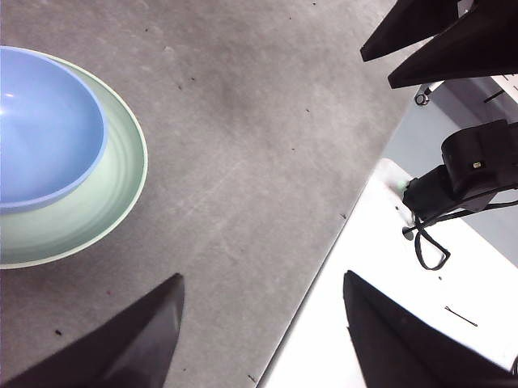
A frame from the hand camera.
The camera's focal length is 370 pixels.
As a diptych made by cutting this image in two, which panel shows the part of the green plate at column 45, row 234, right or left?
left
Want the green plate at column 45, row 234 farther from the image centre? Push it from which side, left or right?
right
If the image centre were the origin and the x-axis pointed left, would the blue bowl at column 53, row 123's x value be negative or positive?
positive
